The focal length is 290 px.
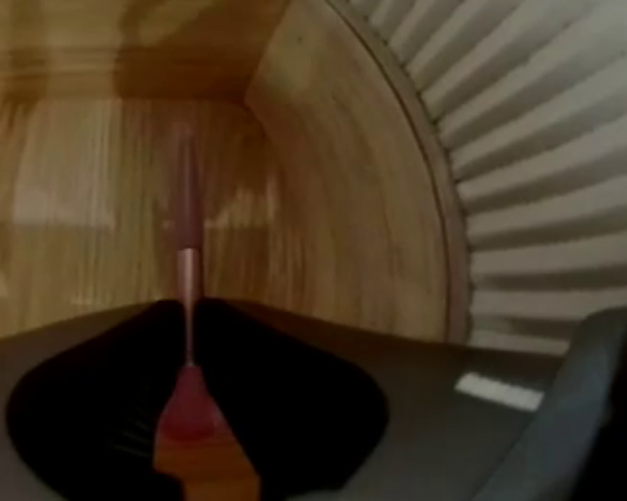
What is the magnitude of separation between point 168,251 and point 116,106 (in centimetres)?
9.8

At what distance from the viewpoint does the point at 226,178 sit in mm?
166

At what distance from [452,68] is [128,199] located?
167mm

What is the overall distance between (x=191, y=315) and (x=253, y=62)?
13.9cm

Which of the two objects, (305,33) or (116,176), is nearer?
(305,33)

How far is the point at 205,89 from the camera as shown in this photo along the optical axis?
0.153 m

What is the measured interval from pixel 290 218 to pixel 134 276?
98mm

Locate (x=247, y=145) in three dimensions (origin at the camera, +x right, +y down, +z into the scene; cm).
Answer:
(-3.8, -6.5, 17.2)

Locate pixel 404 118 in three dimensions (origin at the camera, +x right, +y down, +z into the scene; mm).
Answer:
(38, -48, 111)

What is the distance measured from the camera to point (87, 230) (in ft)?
0.427

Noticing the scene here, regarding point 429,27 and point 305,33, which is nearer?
point 429,27

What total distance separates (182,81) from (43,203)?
0.376 ft

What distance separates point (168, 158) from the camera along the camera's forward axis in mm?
150

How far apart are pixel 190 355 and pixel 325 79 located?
0.442 ft

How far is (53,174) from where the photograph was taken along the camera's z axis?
0.389ft

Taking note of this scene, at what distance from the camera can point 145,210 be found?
0.475 feet

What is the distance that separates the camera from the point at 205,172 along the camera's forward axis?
160 millimetres

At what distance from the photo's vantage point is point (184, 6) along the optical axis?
9.1 centimetres

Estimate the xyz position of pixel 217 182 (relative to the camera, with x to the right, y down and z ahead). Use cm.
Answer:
(-5.5, -3.9, 16.3)

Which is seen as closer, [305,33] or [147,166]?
[305,33]

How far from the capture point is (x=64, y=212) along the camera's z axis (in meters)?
0.123
